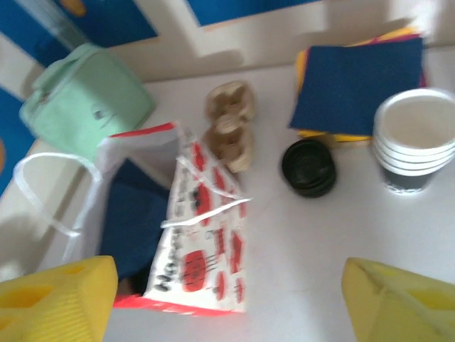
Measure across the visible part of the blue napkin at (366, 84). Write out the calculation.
Actual size ≈ 18.4 cm
Edge pixels: (304, 81), (416, 88)
Size in pixels = sqrt((416 - 304)^2 + (88 - 81)^2) = 112 px
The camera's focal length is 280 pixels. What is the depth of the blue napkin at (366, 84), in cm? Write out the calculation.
Depth = focal length * actual size / size in pixels = 280 * 18.4 / 112 = 46.0 cm
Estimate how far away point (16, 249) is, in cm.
72.4
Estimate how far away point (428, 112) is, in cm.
32.4
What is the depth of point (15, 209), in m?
0.715
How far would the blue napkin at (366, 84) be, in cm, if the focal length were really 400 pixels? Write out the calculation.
Depth = focal length * actual size / size in pixels = 400 * 18.4 / 112 = 65.7 cm
